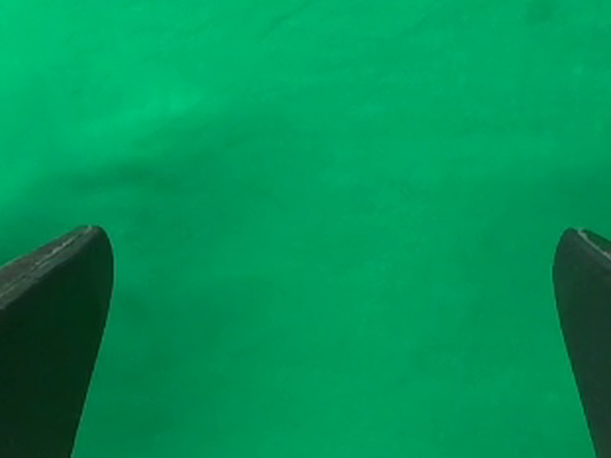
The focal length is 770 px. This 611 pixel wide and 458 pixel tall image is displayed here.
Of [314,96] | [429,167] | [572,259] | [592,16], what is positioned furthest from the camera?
[314,96]

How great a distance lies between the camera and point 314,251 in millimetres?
317

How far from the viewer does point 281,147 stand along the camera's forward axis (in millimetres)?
336

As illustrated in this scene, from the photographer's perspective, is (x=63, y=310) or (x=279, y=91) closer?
(x=63, y=310)

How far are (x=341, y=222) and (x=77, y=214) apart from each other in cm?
15.8

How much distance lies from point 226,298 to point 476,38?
15.1 centimetres

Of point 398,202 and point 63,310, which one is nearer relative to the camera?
point 63,310

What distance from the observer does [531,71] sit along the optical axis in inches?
10.95

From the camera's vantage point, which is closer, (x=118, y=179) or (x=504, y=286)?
(x=504, y=286)

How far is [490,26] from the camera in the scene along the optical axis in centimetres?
29.0

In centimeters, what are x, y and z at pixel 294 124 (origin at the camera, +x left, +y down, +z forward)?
(0.5, -4.6, 33.4)

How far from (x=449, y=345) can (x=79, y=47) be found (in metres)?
0.27

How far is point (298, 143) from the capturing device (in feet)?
1.08

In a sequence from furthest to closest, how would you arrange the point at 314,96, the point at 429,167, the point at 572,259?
the point at 314,96 → the point at 429,167 → the point at 572,259

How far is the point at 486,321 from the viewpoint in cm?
27.3

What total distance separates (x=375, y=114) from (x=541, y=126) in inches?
2.75

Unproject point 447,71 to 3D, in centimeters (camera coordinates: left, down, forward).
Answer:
(-5.6, -6.2, 29.7)

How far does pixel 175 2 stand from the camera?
0.39m

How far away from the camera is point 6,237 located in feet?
1.40

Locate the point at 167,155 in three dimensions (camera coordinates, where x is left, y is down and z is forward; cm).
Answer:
(6.6, -3.6, 37.2)

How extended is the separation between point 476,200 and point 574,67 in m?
0.06

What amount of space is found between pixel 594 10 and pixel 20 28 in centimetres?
34.0

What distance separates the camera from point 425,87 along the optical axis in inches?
11.88
